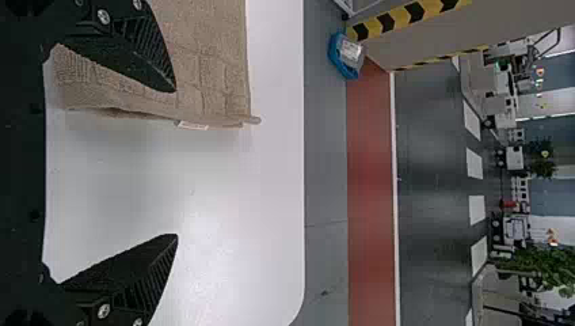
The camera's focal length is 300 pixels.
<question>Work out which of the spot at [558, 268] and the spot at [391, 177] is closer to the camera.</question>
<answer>spot at [391, 177]</answer>
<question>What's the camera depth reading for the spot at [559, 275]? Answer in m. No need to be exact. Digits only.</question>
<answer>6.3</answer>
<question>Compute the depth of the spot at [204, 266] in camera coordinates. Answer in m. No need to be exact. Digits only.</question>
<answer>0.3</answer>
